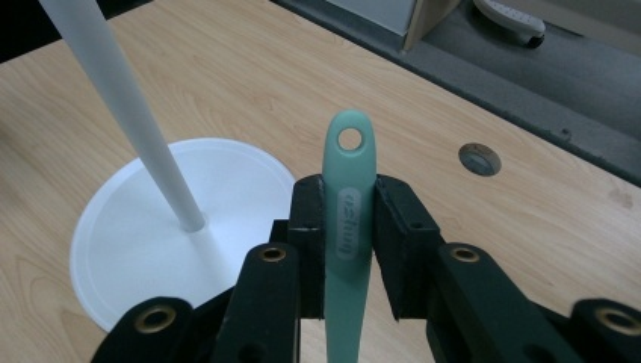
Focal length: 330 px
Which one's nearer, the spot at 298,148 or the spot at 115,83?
the spot at 115,83
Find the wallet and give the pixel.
I can't see the wallet here.
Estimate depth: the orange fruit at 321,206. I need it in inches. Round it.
I'd need a view that shows the orange fruit, and this one doesn't.
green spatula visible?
yep
